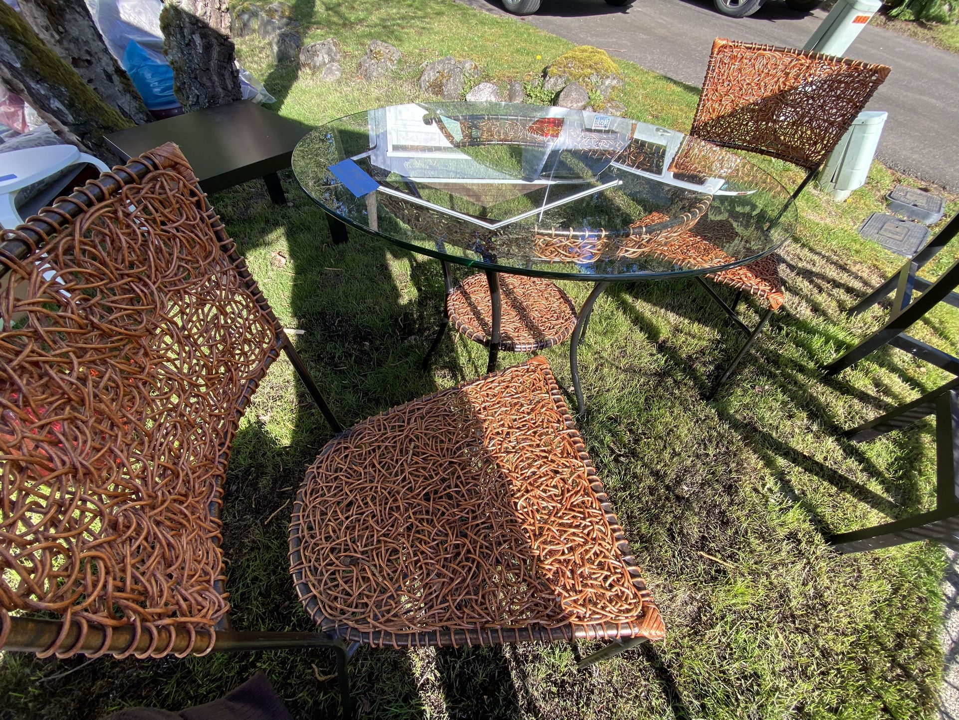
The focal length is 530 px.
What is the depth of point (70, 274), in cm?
79.8
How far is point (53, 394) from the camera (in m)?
0.768
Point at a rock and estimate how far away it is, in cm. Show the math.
Position in the image: (584, 71)
Edges: (546, 70), (621, 74)
Span in pixels = √((621 - 546)² + (74 - 70)²) = 75 px
Actual span ≈ 46.1 cm
Distance from the camera = focal length · actual span / span in pixels = 530 · 46.1 / 75 = 325.8 cm
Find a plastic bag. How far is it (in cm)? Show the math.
Position in the image: (149, 78)
Edges: (128, 44), (170, 107)
Span in pixels = √((170 - 128)² + (107 - 44)²) = 76 px
Actual span ≈ 37.1 cm
Distance from the camera = focal length · actual span / span in pixels = 530 · 37.1 / 76 = 258.7 cm
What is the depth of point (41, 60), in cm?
181.9
